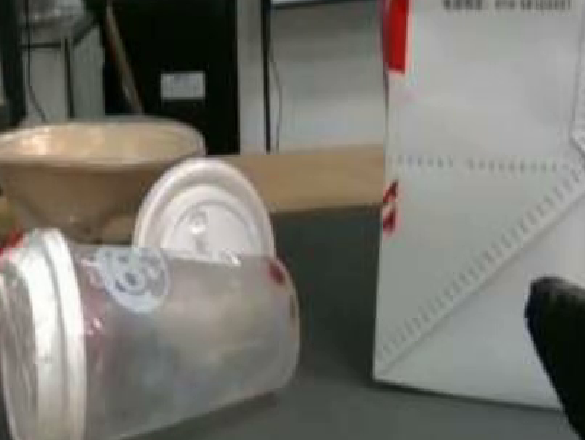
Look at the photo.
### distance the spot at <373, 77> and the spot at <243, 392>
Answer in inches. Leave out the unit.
108.8

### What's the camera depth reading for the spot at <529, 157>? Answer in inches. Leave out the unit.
13.6

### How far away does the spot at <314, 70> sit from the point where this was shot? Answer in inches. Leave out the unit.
118.1

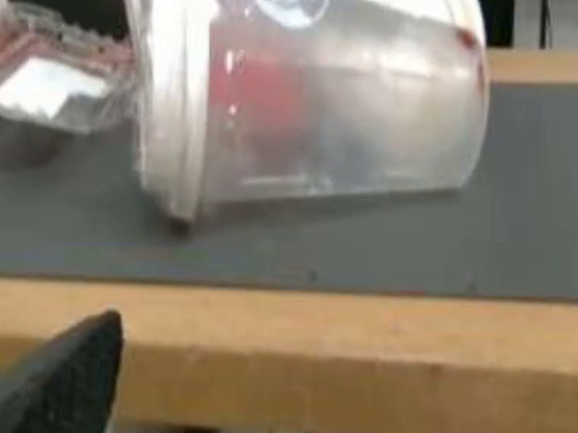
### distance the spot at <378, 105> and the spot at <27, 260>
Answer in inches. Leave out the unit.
5.4

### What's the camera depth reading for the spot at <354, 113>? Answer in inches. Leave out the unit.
11.3

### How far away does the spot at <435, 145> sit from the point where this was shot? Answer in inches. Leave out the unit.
11.8

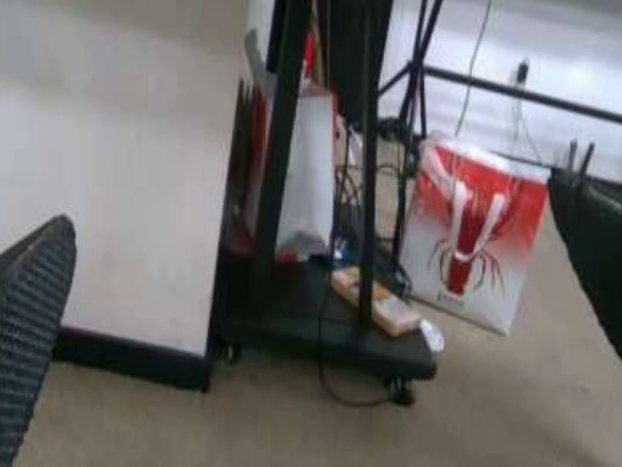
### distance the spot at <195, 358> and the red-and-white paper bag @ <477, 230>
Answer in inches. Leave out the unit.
29.3

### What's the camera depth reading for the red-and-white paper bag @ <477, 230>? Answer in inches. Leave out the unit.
54.6

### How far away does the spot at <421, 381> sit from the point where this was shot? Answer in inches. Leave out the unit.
46.5

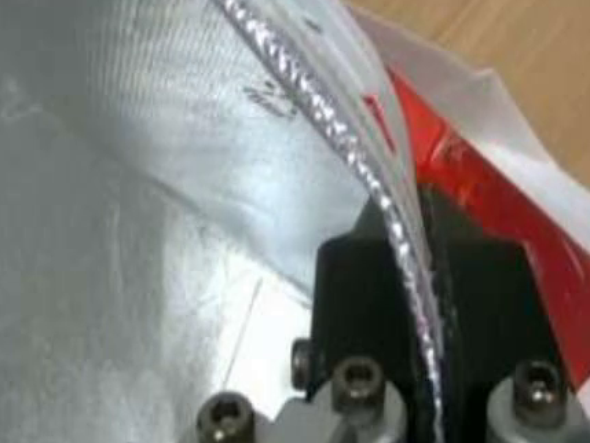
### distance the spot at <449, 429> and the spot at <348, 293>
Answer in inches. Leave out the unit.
0.9

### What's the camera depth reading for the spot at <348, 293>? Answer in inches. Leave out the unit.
4.4

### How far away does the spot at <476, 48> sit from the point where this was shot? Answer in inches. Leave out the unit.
18.8

